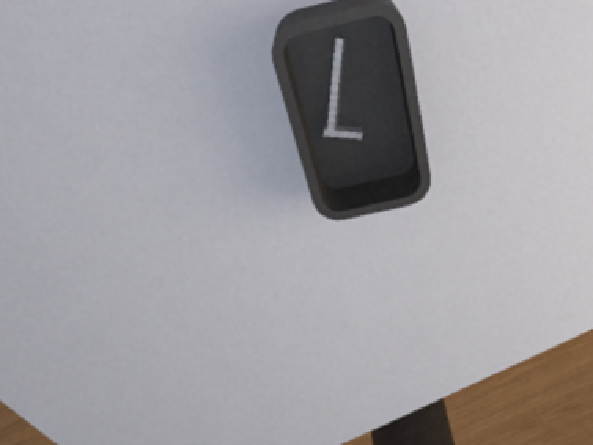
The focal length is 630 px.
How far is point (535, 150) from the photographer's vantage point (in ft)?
1.357

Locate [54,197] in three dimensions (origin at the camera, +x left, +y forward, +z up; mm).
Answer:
(163, 440, 16)

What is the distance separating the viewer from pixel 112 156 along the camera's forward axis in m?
0.425

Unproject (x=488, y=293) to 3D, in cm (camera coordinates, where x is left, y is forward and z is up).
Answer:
(-14.7, 46.8, -5.4)

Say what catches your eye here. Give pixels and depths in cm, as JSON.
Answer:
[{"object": "tray", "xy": [364, 104], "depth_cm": 40.0}, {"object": "hex key", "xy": [335, 93], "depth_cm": 39.0}]

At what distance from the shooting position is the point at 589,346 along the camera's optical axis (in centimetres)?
141.1

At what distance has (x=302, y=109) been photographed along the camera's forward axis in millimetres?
398

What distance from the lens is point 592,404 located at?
58.98 inches

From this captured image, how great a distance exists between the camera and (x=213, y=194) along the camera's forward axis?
1.430 ft

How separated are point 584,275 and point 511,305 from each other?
0.058 meters

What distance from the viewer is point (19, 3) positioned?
0.383m

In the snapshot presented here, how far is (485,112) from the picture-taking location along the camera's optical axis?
1.322ft
